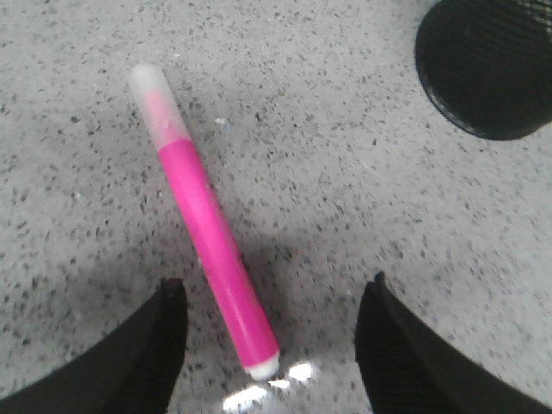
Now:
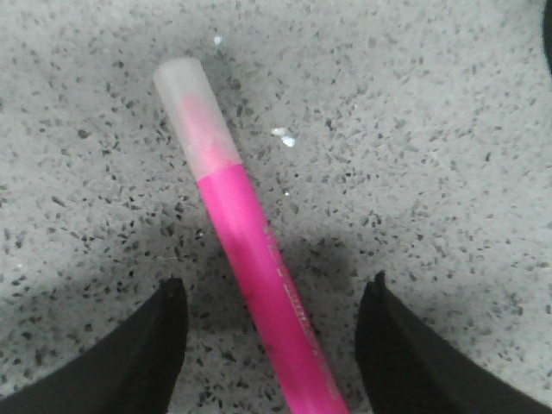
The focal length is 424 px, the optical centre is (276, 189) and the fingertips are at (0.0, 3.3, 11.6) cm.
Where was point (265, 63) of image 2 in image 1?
[210, 72]
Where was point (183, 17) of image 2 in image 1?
[150, 39]
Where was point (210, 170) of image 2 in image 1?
[167, 142]
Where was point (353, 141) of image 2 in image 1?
[275, 129]
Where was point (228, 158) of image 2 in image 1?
[180, 134]
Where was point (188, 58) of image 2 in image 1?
[153, 65]
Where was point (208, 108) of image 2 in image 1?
[166, 100]
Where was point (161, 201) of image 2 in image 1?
[131, 169]
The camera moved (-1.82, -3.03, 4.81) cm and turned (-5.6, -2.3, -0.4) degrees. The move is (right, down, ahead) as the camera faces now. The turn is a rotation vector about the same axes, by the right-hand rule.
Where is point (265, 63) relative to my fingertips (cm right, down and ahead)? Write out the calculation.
Match in image 1: (210, 72)
Lens distortion: small
Corrected for the turn = (210, 72) rotated by (5.6, 2.3, 0.4) degrees = (226, 26)
Shift in x = 226 − 265 = -39 px
Pixels from centre = 226 − 276 = -50 px
Depth = (focal length × move right − pixels from centre × move ahead) ÷ shift = (424 × (-1.82) − (-50) × 4.81) ÷ (-39) = (-771.68 − (-240.5)) ÷ (-39) = -531.18 ÷ (-39) = 13.6 cm
Right of the camera = (x − centre x) × depth ÷ focal length = (265 − 276) × 13.6 ÷ 424 = -0.4 cm
Down from the camera = (y − centre y) × depth ÷ focal length = (63 − 189) × 13.6 ÷ 424 = -4.0 cm
Offset = (right, down, depth) − fingertips = (-0.4, -4.0, 13.6) − (0.0, 3.3, 11.6) = (-0.4, -7.3, 2.0) cm
Between the fingers? no
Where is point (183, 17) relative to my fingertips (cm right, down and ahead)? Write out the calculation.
Match in image 1: (150, 39)
Lens distortion: small
Corrected for the turn = (150, 39) rotated by (5.6, 2.3, 0.4) degrees = (165, -8)
Shift in y = -8 − 17 = -25 px
Pixels from centre = -8 − 189 = -197 px
Depth = (focal length × move down − pixels from centre × move ahead) ÷ shift = (424 × (-3.03) − (-197) × 4.81) ÷ (-25) = (-1284.72 − (-947.57)) ÷ (-25) = -337.15 ÷ (-25) = 13.5 cm
Right of the camera = (x − centre x) × depth ÷ focal length = (183 − 276) × 13.5 ÷ 424 = -3.0 cm
Down from the camera = (y − centre y) × depth ÷ focal length = (17 − 189) × 13.5 ÷ 424 = -5.5 cm
Offset = (right, down, depth) − fingertips = (-3.0, -5.5, 13.5) − (0.0, 3.3, 11.6) = (-3.0, -8.8, 1.9) cm
Between the fingers? no
